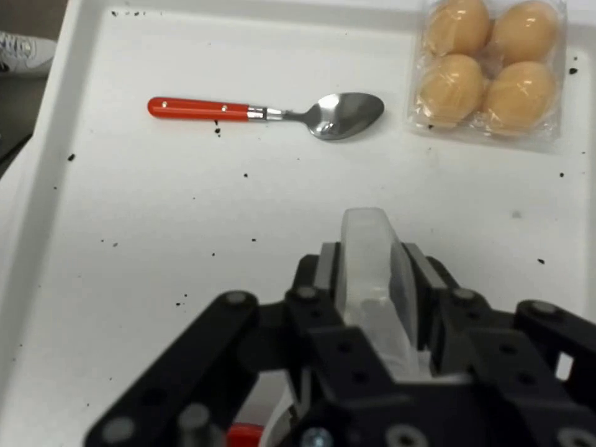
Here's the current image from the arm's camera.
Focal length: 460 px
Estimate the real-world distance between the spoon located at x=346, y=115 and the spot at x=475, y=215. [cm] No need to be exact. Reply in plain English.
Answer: Straight line: 13 cm.
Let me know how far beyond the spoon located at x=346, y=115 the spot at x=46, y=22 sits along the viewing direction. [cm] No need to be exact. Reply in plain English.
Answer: Around 89 cm deeper.
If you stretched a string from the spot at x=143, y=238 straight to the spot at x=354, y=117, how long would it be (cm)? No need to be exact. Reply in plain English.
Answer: Roughly 19 cm in a straight line.
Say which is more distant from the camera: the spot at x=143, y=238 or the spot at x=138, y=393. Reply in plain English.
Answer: The spot at x=143, y=238 is further away.
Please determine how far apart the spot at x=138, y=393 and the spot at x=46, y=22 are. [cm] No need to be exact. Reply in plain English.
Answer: approx 147 cm
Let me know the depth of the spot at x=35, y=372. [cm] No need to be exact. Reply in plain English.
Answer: That's 34 cm.
